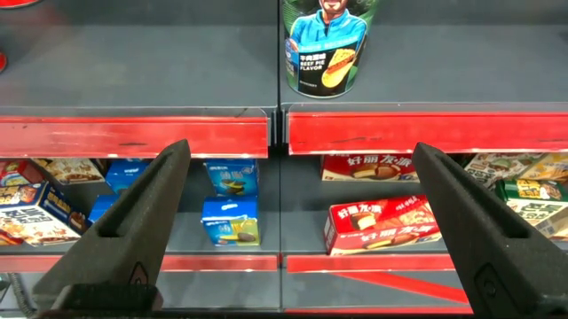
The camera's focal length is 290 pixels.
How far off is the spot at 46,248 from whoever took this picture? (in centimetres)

55.4 centimetres from the camera.

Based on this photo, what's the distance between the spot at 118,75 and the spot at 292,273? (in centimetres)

Straight line: 49.1 centimetres.

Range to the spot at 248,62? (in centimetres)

It's roughly 29.7 centimetres from the lens.

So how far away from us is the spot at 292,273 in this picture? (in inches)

Estimated at 23.9 inches.

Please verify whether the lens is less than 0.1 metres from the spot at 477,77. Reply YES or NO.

NO

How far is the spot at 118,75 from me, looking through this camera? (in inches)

Roughly 11.4 inches.

